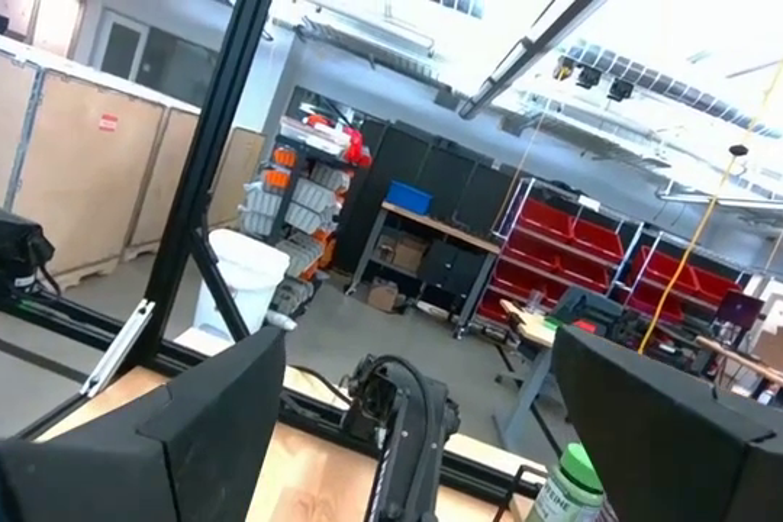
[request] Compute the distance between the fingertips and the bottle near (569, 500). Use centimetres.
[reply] About 40.1 cm from the bottle near (569, 500).
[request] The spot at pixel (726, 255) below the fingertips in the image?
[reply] No.
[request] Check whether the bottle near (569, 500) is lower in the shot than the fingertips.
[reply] Yes.
